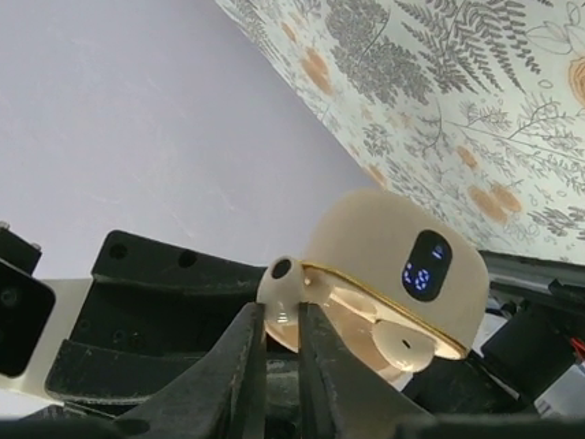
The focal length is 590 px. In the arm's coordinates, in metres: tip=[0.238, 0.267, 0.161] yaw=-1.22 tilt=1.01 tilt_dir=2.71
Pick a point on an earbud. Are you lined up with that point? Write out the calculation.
Earbud: at (406, 346)
Going straight down, the gripper lands at: (315, 287)
Offset right in the image ≈ 0.028 m
Offset up in the image ≈ -0.007 m
Image right, in the arm's axes = (cos(yaw), sin(yaw)) = (cos(-1.22), sin(-1.22)) = (0.344, -0.939)
Image up, in the arm's axes = (-sin(yaw), cos(yaw)) = (0.939, 0.344)
Move = offset right × image right + offset up × image up = 0.028 × (0.344, -0.939) + (-0.007) × (0.939, 0.344) = (0.003, -0.029) m
New position = tip + move = (0.238, 0.267) + (0.003, -0.029) = (0.241, 0.238) m
Length of the move = √(0.003² + (-0.029)²) = 0.029 m
Lined up (within 0.02 m)? 0.029 ≥ 0.02, so no
